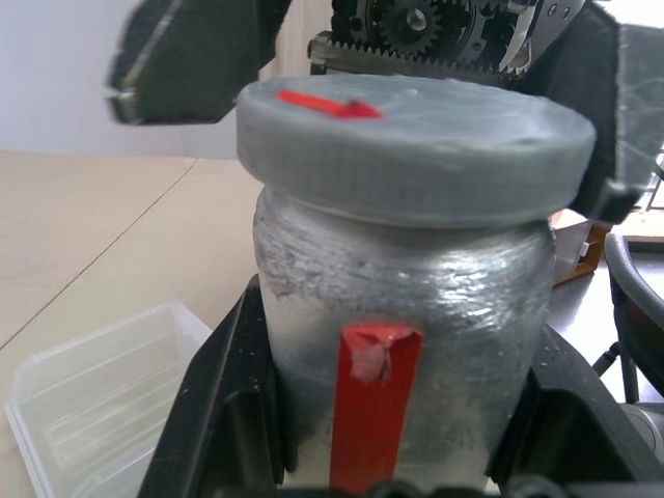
Is the box at (99, 398) or the surface at (314, 223) the nearer one?
That would be the surface at (314, 223).

the surface at (457, 341) further than 9cm from cam
no

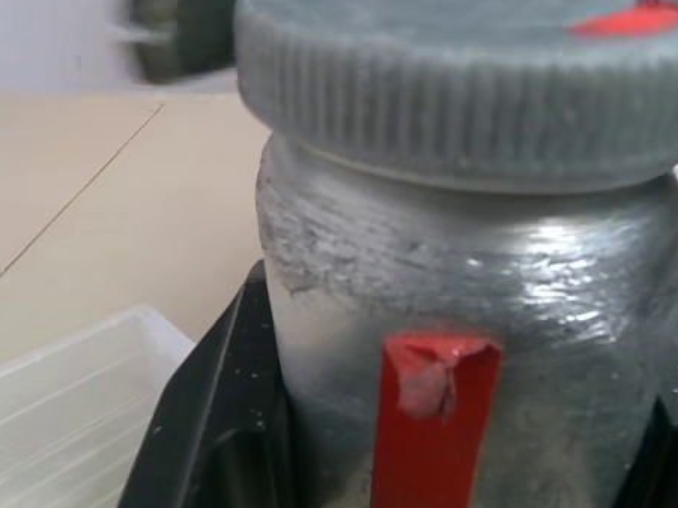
the jar at (468, 314) further than 8cm from cam
no

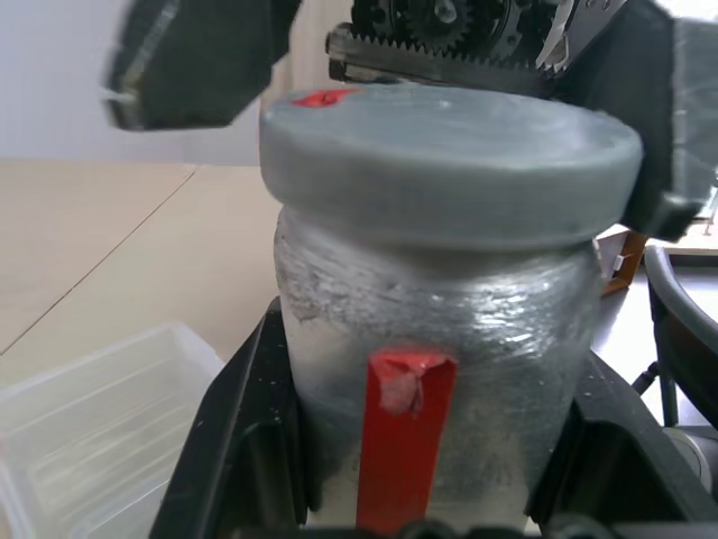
the jar at (449, 347) further than 10cm from cam
no

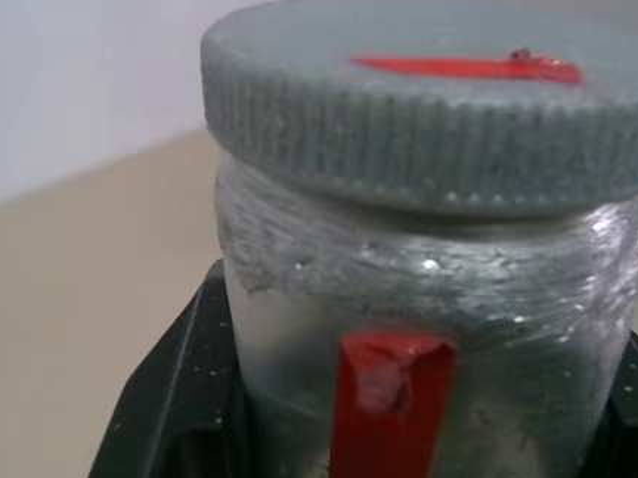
the surface at (303, 279) further than 2.3cm from cam
yes

